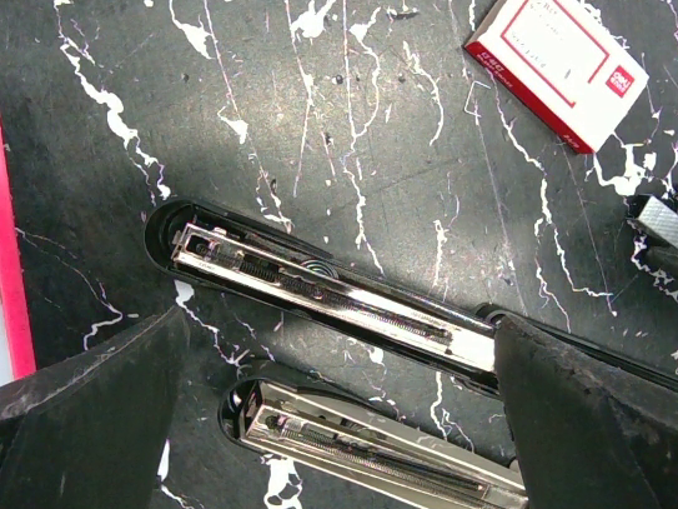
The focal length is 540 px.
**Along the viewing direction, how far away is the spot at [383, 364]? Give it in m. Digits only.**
0.224

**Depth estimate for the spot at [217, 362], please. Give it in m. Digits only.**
0.210

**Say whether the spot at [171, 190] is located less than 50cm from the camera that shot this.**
Yes.

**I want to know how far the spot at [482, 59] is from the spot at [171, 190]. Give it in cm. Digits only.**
12.9

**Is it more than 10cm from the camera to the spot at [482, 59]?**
Yes.

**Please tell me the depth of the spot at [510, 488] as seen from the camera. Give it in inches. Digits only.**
8.6

